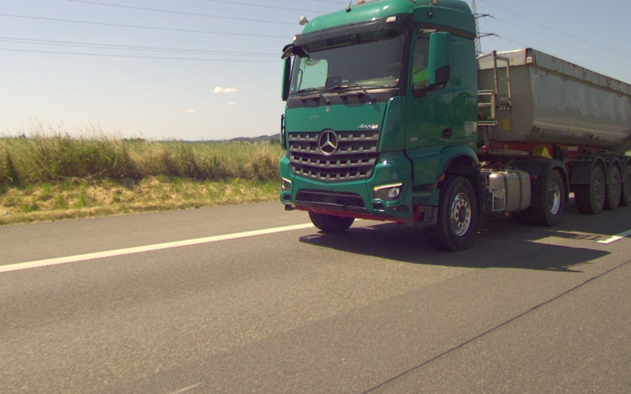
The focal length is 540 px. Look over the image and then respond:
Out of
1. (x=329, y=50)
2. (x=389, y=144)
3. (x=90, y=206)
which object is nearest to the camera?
(x=389, y=144)

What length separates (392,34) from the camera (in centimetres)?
776

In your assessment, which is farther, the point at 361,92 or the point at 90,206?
the point at 90,206

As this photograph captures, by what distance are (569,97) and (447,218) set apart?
5.26m

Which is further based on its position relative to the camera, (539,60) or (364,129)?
(539,60)

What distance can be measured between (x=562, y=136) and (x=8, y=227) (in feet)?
36.0

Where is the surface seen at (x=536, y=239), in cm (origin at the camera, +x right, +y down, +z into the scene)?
(341, 61, 921)

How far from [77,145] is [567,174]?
1161 centimetres

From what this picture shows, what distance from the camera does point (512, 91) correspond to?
10589 mm

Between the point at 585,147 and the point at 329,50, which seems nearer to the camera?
the point at 329,50

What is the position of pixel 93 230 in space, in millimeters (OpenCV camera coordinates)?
(-3817, 583, 8874)

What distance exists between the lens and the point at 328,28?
8383 millimetres

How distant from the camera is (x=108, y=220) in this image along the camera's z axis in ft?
32.9

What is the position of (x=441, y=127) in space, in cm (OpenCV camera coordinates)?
(172, -94, 778)

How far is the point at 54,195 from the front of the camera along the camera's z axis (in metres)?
12.3

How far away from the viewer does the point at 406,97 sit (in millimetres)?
7295

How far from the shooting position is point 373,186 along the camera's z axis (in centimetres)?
759

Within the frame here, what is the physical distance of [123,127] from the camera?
14.6 metres

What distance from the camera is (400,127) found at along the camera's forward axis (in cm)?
728

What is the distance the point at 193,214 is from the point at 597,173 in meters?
8.78

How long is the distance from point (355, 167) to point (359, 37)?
1.83 meters

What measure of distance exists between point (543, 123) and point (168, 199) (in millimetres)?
8704

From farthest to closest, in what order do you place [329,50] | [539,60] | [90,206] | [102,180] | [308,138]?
[102,180] → [90,206] → [539,60] → [329,50] → [308,138]
